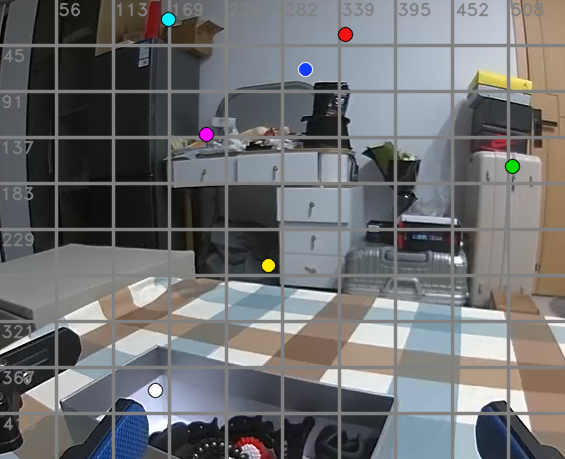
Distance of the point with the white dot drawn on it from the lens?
About 0.27 metres.

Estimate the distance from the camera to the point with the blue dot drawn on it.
About 2.14 metres.

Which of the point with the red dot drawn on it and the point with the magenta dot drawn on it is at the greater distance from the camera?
The point with the magenta dot drawn on it.

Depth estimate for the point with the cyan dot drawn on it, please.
About 2.40 metres.

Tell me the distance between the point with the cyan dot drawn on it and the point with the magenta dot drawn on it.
About 0.94 metres.

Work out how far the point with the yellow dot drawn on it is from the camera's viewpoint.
About 2.02 metres.

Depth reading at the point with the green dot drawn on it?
About 1.39 metres.

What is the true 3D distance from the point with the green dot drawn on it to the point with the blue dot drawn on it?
About 1.27 metres.

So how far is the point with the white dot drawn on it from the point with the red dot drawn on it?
About 2.20 metres.

